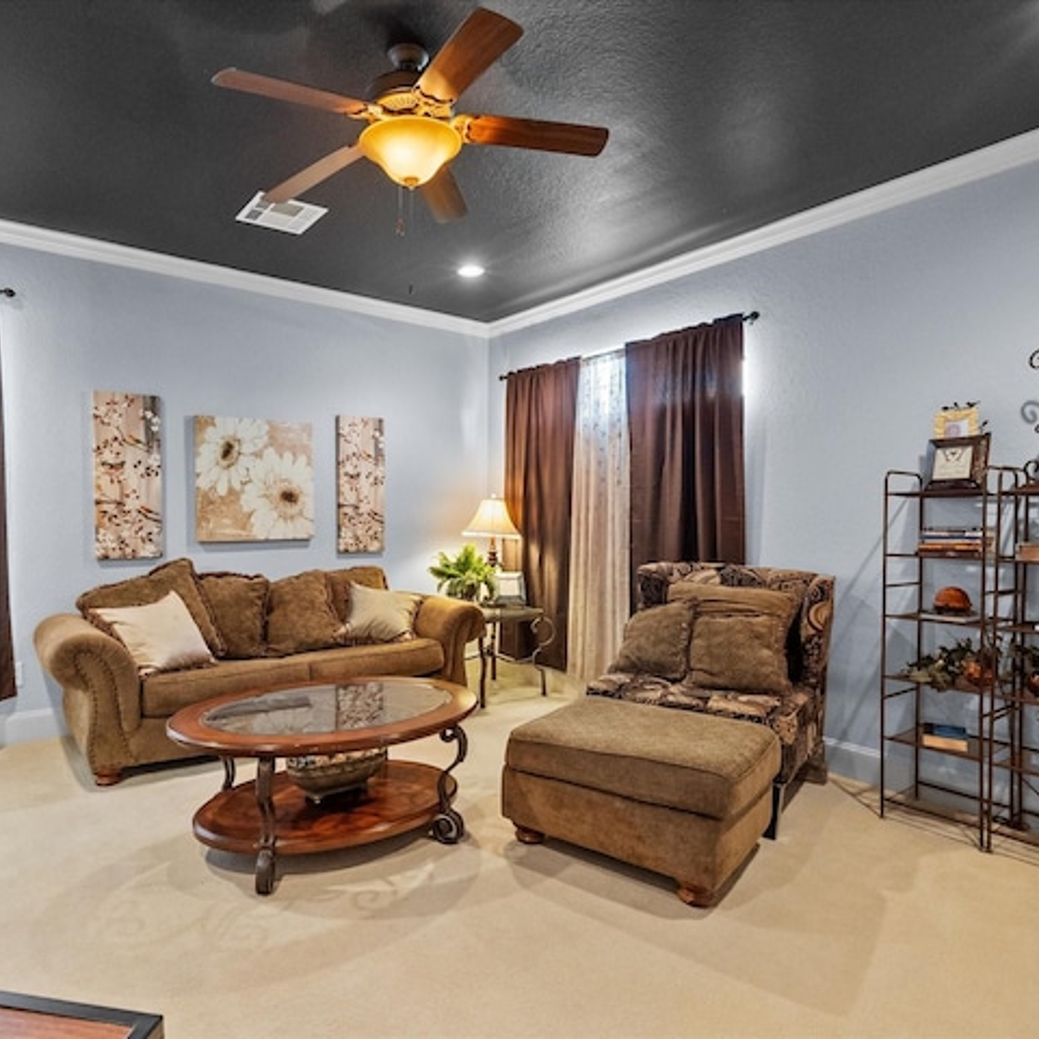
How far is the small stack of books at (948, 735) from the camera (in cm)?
295.9
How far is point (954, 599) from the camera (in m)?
2.92
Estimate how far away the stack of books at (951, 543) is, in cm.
291.0
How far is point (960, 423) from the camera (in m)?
3.04
